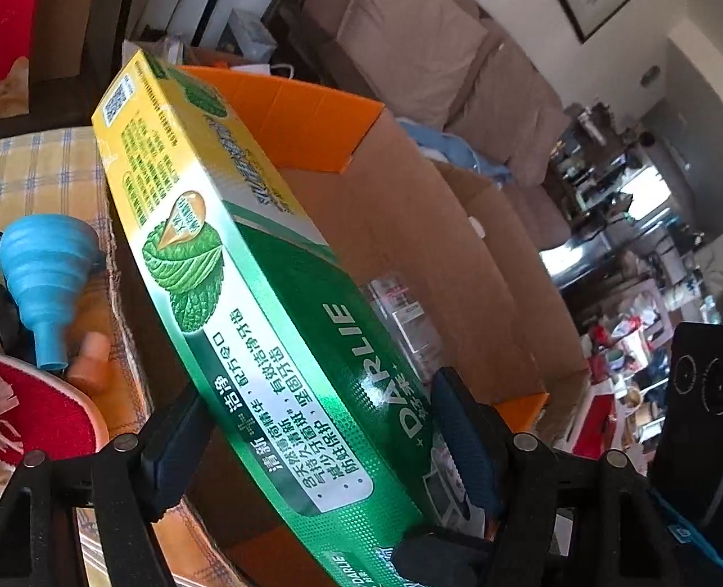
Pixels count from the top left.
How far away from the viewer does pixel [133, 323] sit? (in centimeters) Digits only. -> 17.8
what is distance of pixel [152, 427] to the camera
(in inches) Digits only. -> 3.0
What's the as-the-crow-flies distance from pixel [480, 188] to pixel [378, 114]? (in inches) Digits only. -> 10.2
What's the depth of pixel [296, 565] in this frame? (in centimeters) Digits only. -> 16.8
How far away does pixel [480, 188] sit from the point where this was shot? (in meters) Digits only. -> 0.505
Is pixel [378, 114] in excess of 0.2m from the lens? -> yes
